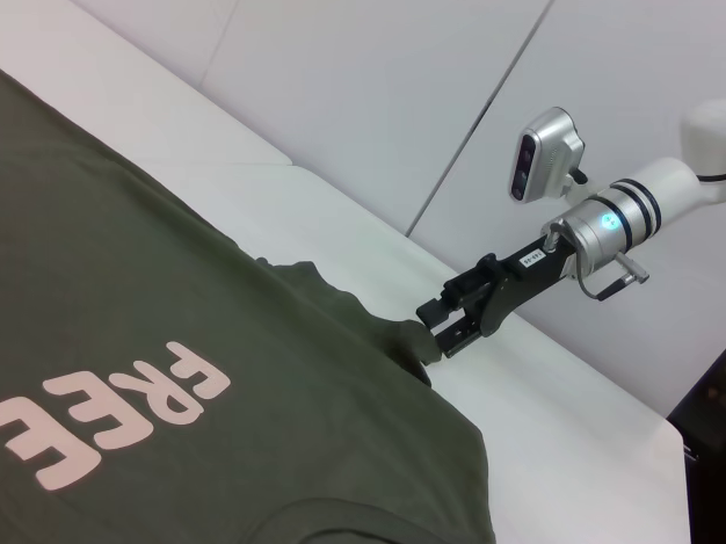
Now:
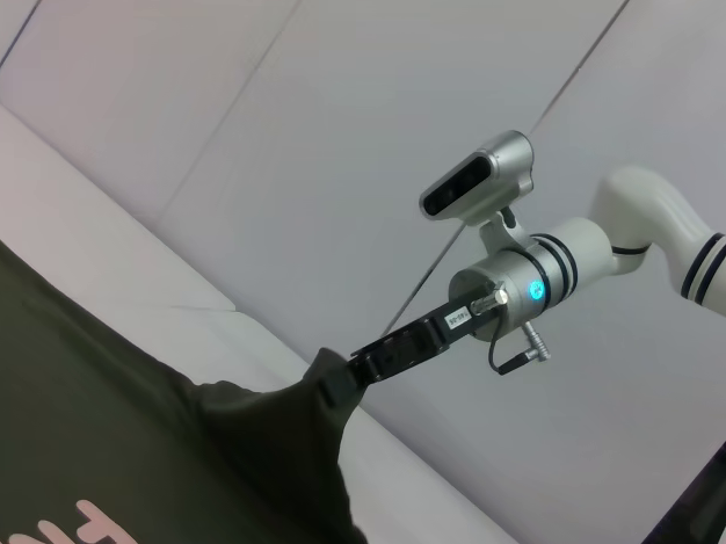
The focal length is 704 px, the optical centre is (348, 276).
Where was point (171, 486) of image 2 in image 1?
[251, 327]
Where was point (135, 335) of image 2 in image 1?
[197, 193]
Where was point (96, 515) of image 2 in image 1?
[187, 354]
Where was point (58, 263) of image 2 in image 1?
[113, 128]
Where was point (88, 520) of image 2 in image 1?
[179, 358]
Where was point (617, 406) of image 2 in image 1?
[691, 225]
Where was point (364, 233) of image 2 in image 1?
[416, 70]
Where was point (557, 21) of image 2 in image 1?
out of view
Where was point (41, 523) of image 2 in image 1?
[136, 363]
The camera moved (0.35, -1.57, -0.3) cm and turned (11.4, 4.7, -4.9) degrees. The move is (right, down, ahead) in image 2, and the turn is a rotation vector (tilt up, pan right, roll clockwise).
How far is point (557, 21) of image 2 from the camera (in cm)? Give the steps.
In image 1: out of view, so can't triangulate
Estimated depth ≈ 85.7 cm
